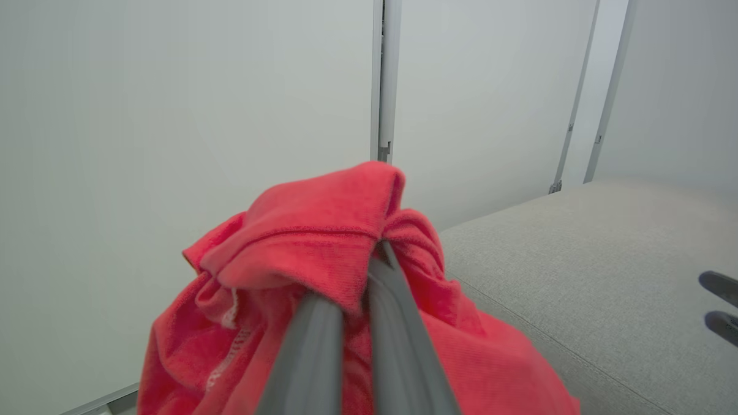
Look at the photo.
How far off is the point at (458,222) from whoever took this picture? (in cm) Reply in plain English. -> From where the picture was taken, the point at (458,222) is about 112 centimetres away.
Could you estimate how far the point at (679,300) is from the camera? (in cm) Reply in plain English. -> From the look of it, the point at (679,300) is 42 centimetres from the camera.
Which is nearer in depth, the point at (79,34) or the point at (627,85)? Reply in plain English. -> Looking at the point at (79,34) and the point at (627,85), what sits nearer the lens is the point at (79,34).
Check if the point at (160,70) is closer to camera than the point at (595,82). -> yep
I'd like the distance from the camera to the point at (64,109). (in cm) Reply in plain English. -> Looking through the camera, the point at (64,109) is about 41 centimetres away.
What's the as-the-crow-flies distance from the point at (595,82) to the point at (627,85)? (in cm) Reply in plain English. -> The vector from the point at (595,82) to the point at (627,85) has a length of 12 centimetres.
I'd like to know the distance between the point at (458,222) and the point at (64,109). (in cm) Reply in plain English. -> Between the point at (458,222) and the point at (64,109), the distance is 107 centimetres.
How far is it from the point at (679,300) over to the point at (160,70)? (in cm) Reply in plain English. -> The distance from the point at (679,300) to the point at (160,70) is 87 centimetres.
